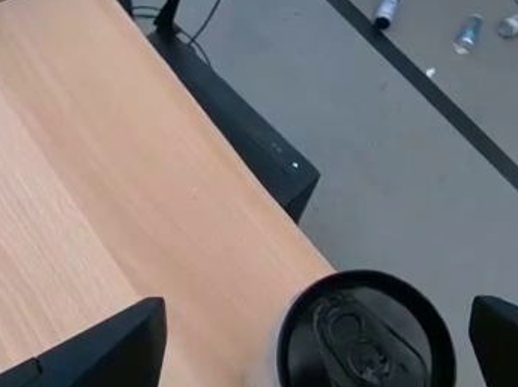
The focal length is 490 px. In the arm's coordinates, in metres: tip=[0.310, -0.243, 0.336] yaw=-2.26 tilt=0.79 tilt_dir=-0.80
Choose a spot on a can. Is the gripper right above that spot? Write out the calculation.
Can: at (368, 362)
Spot straight below the gripper: (297, 348)
Error right in the image ≈ 0.021 m
Error up in the image ≈ -0.003 m
Image right, in the arm's axes = (cos(yaw), sin(yaw)) = (cos(-2.26), sin(-2.26)) = (-0.636, -0.772)
Image up, in the arm's axes = (-sin(yaw), cos(yaw)) = (0.772, -0.636)
Move = error right * image right + error up * image up = 0.021 * (-0.636, -0.772) + (-0.003) * (0.772, -0.636) = (-0.016, -0.014) m
Target = tip + move = (0.310, -0.243) + (-0.016, -0.014) = (0.294, -0.257) m
Distance to move = sqrt((-0.016)^2 + (-0.014)^2) = 0.021 m
Lined up (within 0.02 m)? 0.021 >= 0.02, so no
